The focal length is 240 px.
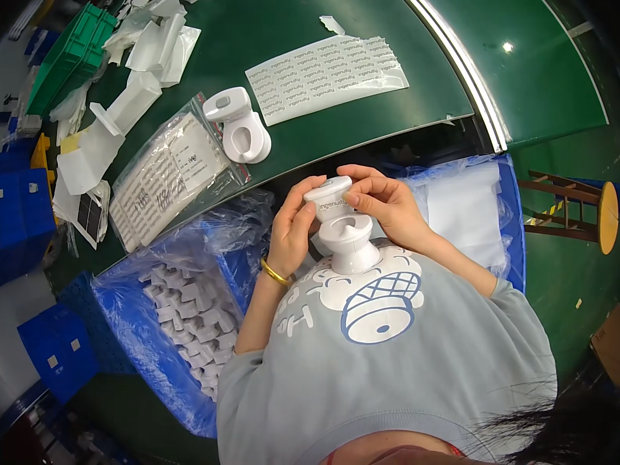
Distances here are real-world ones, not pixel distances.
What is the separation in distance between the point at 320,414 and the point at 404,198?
254mm

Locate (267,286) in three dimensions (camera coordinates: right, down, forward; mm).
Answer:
(-59, 74, 319)

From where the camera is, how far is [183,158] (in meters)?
0.374

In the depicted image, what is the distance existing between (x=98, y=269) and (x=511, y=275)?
1.584m

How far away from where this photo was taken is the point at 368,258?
0.278 m

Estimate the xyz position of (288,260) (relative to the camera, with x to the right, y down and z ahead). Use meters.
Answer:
(-0.027, 0.035, 0.296)

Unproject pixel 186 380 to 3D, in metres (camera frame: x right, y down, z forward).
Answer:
(-0.461, 0.553, 0.676)

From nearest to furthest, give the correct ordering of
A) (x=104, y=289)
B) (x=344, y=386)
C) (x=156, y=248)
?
(x=344, y=386) < (x=156, y=248) < (x=104, y=289)

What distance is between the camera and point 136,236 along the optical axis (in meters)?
0.409

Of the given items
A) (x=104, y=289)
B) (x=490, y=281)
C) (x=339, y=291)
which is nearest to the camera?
(x=339, y=291)

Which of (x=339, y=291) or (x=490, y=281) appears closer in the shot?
(x=339, y=291)

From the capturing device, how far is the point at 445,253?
27.9cm

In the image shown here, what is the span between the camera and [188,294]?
69.1 centimetres

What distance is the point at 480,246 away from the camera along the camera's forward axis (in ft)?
2.680

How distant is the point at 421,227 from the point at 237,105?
286 millimetres

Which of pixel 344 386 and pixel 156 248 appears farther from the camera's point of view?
pixel 156 248

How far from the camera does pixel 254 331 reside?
1.098ft

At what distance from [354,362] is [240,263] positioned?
1.078 ft

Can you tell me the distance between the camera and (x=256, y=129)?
0.318 metres

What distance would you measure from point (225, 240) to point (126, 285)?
1.603 ft

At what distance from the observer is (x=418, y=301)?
0.706 ft

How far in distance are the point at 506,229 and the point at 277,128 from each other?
1009 millimetres
